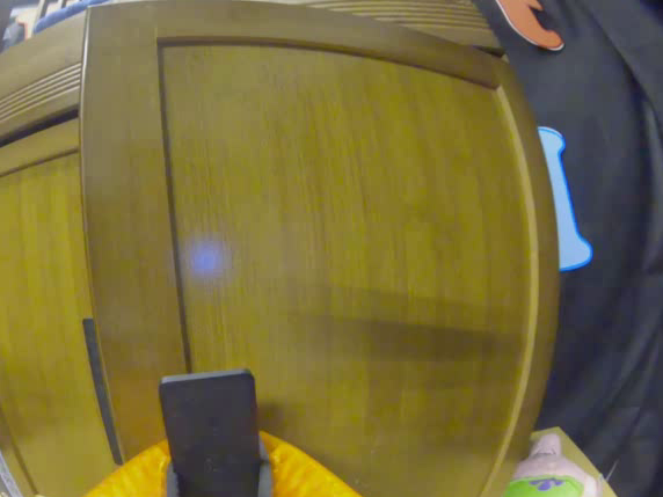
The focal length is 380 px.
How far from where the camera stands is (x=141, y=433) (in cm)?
12.2

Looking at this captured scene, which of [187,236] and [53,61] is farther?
[53,61]

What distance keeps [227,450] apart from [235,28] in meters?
0.190

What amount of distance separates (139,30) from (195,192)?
94mm

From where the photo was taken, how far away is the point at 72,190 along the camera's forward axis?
24.1 centimetres

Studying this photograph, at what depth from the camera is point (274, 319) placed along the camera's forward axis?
14.4cm

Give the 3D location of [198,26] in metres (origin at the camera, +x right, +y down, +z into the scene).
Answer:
(-0.048, -0.116, 0.133)

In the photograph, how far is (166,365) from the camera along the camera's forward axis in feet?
0.417

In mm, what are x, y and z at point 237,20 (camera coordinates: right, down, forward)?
(-32, -120, 138)

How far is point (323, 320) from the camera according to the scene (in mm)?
151

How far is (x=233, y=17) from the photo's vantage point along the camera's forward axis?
0.137 m

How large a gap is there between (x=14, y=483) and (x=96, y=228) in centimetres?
49.5

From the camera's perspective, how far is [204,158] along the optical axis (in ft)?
0.449

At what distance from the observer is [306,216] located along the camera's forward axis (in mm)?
150

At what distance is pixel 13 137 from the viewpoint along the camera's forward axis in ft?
0.776

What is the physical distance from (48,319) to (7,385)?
12.2 cm

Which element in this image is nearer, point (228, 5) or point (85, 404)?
point (228, 5)

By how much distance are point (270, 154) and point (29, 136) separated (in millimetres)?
268

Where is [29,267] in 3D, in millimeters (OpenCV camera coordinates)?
(-256, 12, 242)

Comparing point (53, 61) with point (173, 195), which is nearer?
point (173, 195)

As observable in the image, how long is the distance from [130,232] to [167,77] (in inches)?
3.09
